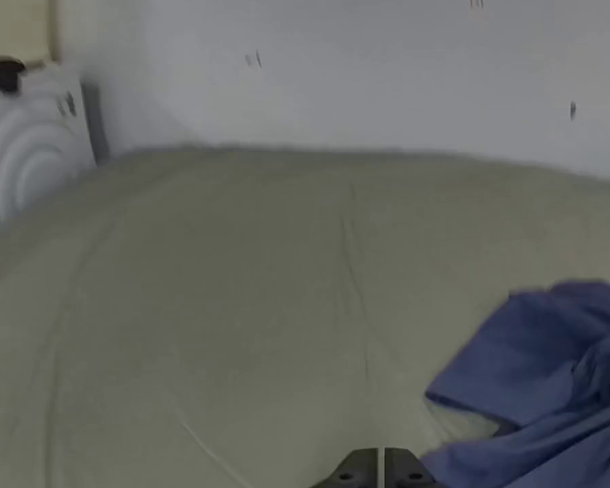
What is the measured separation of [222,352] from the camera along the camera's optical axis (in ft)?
1.264

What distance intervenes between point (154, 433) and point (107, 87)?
1.340m

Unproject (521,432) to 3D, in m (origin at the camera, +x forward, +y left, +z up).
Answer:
(0.261, -0.177, -0.158)

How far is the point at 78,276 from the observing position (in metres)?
0.525

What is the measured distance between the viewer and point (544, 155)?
1030 millimetres

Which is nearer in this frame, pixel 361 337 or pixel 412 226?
pixel 361 337

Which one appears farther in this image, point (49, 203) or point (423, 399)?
point (49, 203)

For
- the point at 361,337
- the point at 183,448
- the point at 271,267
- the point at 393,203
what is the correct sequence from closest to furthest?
the point at 183,448 < the point at 361,337 < the point at 271,267 < the point at 393,203

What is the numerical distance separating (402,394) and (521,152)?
1015 millimetres

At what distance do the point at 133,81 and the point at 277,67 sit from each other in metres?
0.531

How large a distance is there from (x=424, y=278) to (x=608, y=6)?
1077 millimetres

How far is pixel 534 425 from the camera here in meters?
0.264

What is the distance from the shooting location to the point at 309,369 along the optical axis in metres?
0.358

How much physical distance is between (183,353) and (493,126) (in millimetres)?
1053

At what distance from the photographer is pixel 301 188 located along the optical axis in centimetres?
75.9

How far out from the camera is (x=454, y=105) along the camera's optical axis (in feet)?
3.409

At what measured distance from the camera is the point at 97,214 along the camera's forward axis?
2.331ft

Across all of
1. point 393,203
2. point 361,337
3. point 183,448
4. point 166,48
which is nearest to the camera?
point 183,448

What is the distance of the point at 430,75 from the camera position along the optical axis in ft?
3.335

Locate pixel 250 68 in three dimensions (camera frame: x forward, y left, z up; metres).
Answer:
(1.127, 0.182, 0.539)

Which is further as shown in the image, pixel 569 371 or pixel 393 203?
pixel 393 203

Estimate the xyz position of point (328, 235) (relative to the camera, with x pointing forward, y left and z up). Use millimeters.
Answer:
(585, -35, 14)

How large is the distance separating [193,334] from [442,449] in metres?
0.280
